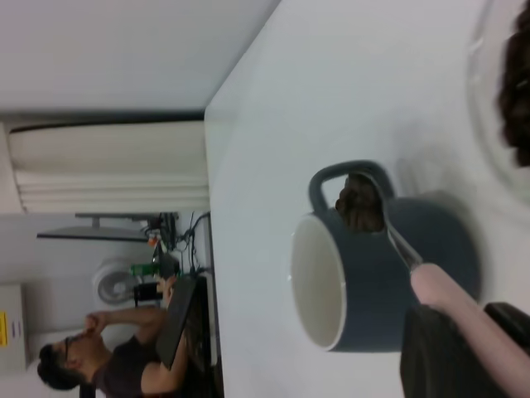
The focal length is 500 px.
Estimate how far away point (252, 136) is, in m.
0.671
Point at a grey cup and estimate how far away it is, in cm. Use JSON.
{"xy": [381, 266], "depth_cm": 26.2}
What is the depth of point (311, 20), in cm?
47.6
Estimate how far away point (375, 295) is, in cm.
25.8
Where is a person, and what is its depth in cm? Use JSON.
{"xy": [100, 356], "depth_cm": 210.3}
